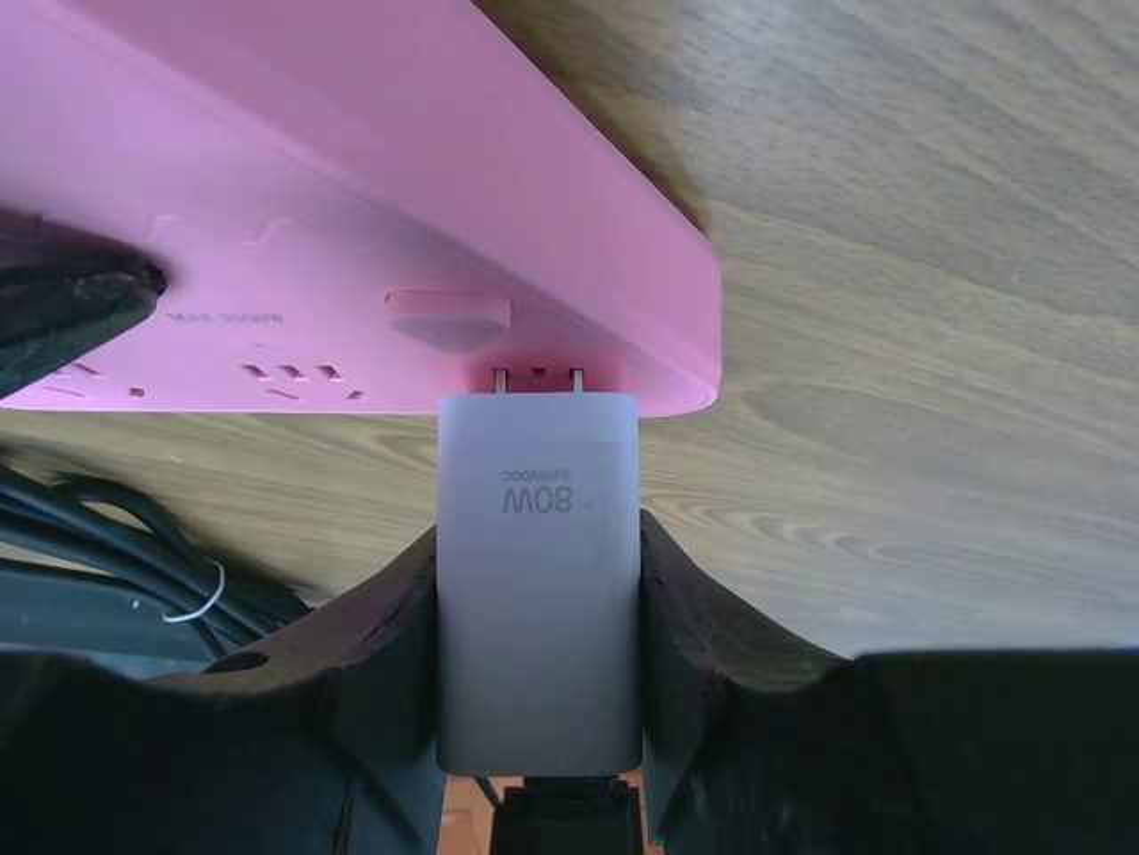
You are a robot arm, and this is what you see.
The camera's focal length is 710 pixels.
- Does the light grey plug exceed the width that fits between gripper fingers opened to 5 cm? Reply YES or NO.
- NO
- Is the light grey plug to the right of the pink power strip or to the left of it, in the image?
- Right
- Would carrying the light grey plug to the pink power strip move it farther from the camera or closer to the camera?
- Closer
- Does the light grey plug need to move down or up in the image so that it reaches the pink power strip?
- Up
